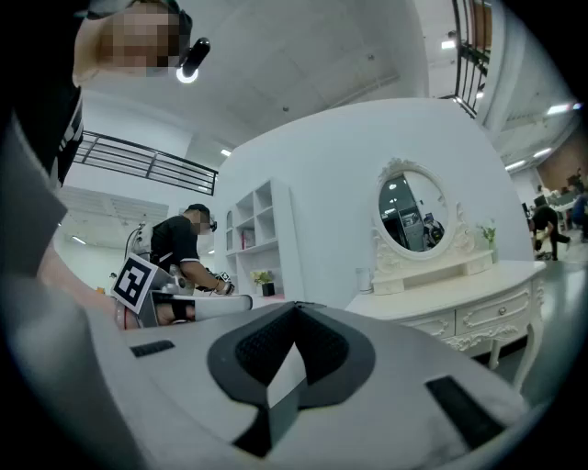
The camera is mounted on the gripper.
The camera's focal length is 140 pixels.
[request] Please tell me the depth of point (x=355, y=284) as seen from the camera.
1) 0.96 meters
2) 1.58 meters
[reply] 1) 0.96 meters
[request] Please tell me the depth of point (x=238, y=120) as seen from the camera.
1) 26.27 meters
2) 13.96 meters
3) 3.94 meters
4) 7.42 meters
[reply] 3) 3.94 meters
[request] Please tell me the depth of point (x=192, y=174) as seen from the camera.
1) 5.50 meters
2) 2.81 meters
[reply] 2) 2.81 meters
[request] Please tell me the depth of point (x=275, y=126) as seen from the camera.
1) 4.20 meters
2) 1.78 meters
3) 1.16 meters
4) 2.73 meters
[reply] 1) 4.20 meters
